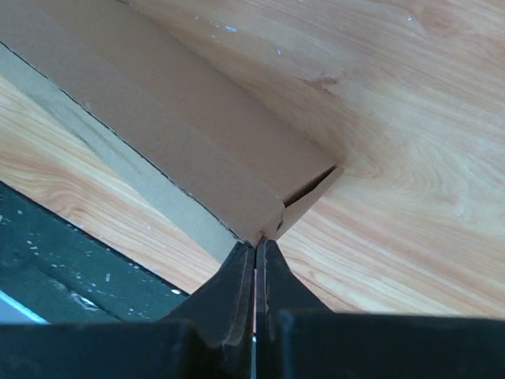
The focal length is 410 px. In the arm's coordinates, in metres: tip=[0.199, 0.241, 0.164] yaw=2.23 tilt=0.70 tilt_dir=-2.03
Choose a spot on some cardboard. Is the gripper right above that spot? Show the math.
Cardboard: pixel (220, 165)
Spot straight below the gripper: (324, 172)
Offset right in the image ≈ -0.011 m
Offset up in the image ≈ 0.029 m
Image right, in the arm's axes = (cos(yaw), sin(yaw)) = (cos(2.23), sin(2.23)) = (-0.612, 0.790)
Image up, in the arm's axes = (-sin(yaw), cos(yaw)) = (-0.790, -0.612)
Move = offset right * image right + offset up * image up = -0.011 * (-0.612, 0.790) + 0.029 * (-0.790, -0.612) = (-0.016, -0.026) m
New position = tip + move = (0.199, 0.241) + (-0.016, -0.026) = (0.183, 0.215) m
Length of the move = sqrt((-0.016)^2 + (-0.026)^2) = 0.031 m
Lined up (within 0.02 m)? 0.031 >= 0.02, so no
